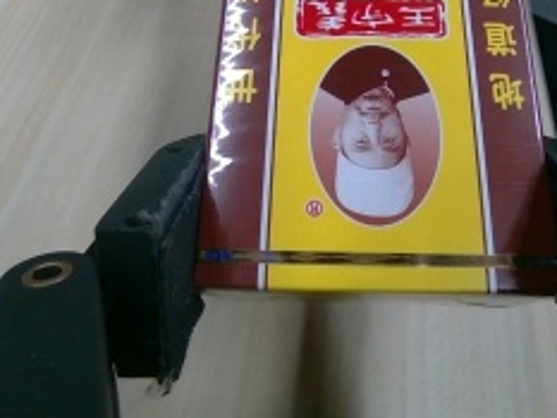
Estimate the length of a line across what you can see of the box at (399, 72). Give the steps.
Actual size ≈ 5.2 cm
Edges: (218, 72), (531, 72)
Apparent size = 531 - 218 = 313 px
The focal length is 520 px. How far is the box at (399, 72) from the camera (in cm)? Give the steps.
Depth = focal length * actual size / apparent size = 520 * 5.2 / 313 = 8.6 cm
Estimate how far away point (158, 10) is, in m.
0.21
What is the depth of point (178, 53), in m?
0.20
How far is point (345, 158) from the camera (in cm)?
8.0
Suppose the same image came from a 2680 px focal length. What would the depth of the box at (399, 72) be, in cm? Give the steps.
Depth = focal length * actual size / apparent size = 2680 * 5.2 / 313 = 44.5 cm
